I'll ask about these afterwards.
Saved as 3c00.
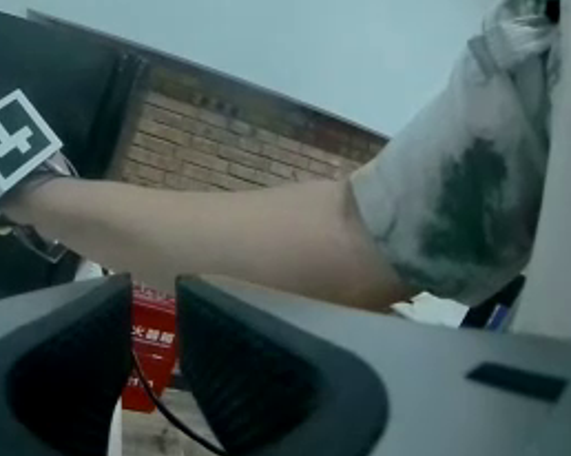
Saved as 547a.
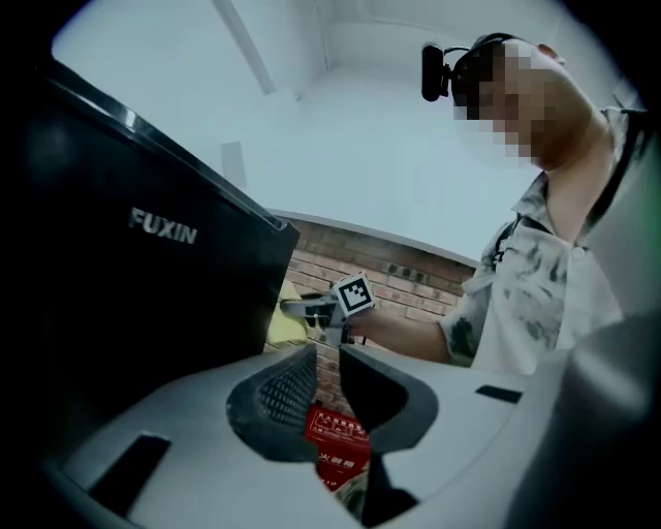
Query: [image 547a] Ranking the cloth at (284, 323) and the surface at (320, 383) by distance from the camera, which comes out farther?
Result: The surface at (320, 383) is the farther one.
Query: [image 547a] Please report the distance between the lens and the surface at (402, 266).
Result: The camera is 0.69 m from the surface at (402, 266).
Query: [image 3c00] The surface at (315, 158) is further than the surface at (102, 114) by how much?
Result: 1.21 m more distance.
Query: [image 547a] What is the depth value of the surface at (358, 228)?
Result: Roughly 0.64 m.
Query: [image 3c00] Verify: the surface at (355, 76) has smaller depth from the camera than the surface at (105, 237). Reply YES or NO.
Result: NO
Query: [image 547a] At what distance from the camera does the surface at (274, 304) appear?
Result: Estimated at 0.26 m.
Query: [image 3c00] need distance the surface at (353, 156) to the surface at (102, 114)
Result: approx 1.43 m
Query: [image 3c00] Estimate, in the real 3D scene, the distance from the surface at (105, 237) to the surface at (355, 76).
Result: Best guess: 1.40 m.
